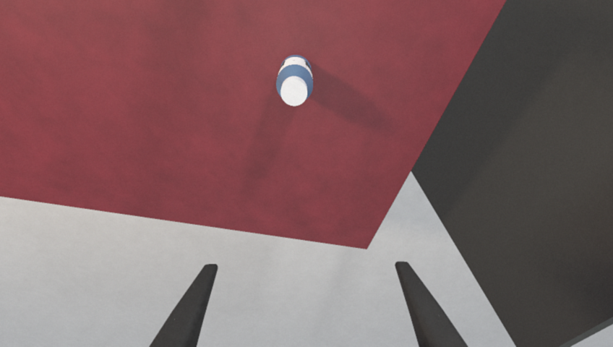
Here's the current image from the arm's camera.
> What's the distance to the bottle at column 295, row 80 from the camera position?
285 millimetres
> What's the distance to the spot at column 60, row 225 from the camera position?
1683 millimetres
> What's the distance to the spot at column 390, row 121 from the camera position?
415 millimetres
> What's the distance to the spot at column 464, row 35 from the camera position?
344 millimetres
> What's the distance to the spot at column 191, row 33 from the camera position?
340 millimetres
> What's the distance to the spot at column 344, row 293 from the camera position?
2185 millimetres
